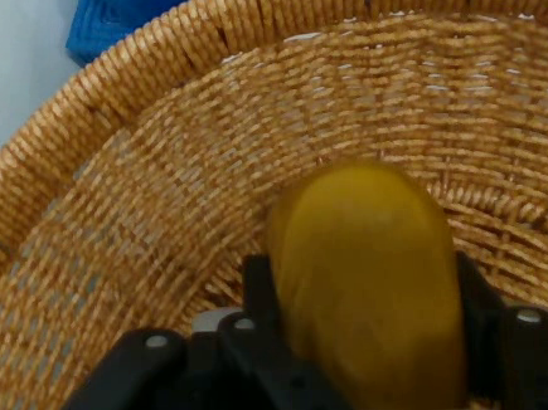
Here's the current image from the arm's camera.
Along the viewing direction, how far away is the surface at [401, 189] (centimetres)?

17.1 centimetres

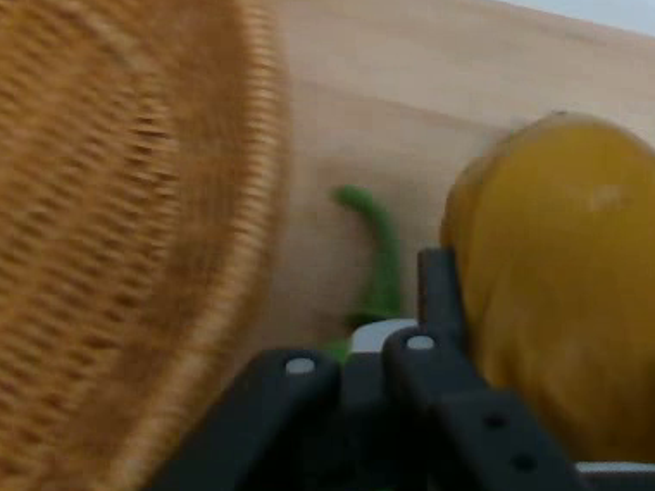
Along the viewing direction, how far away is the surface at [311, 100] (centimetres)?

34.8 centimetres

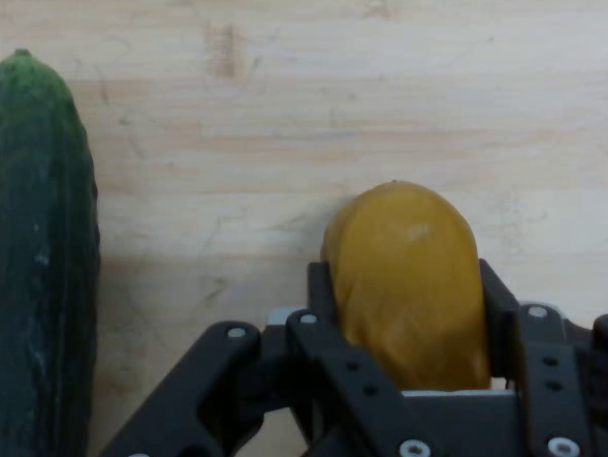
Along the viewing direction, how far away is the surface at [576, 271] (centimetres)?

23.0 centimetres

